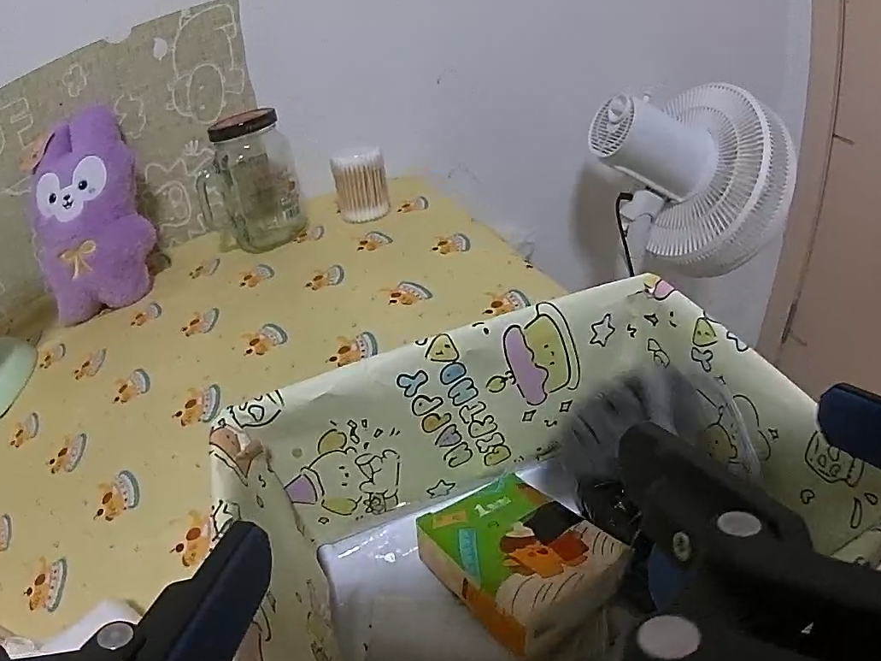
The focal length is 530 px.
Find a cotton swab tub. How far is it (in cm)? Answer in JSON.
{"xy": [361, 181], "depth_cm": 50.9}
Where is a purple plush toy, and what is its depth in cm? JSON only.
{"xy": [87, 214], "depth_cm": 40.7}
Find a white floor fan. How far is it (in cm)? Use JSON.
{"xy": [707, 181], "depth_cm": 59.4}
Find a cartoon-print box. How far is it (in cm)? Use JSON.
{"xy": [451, 404], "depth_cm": 20.7}
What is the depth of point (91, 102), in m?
0.414
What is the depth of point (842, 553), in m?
0.121
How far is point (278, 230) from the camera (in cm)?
50.2
